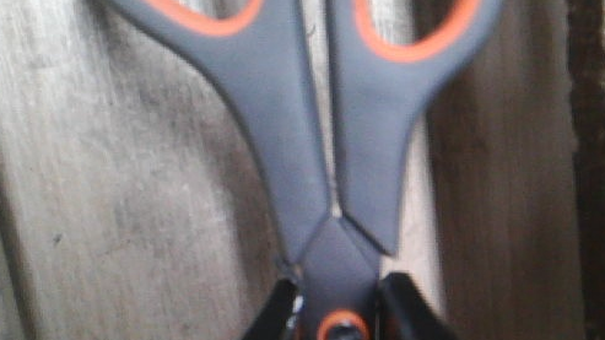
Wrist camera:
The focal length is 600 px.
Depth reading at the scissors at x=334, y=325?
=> The distance from the camera to the scissors at x=334, y=325 comes out to 10.5 cm.
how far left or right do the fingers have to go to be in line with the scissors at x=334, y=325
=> Seen from the wrist camera, the scissors at x=334, y=325 are offset from the fingertips by 0.2 cm left.
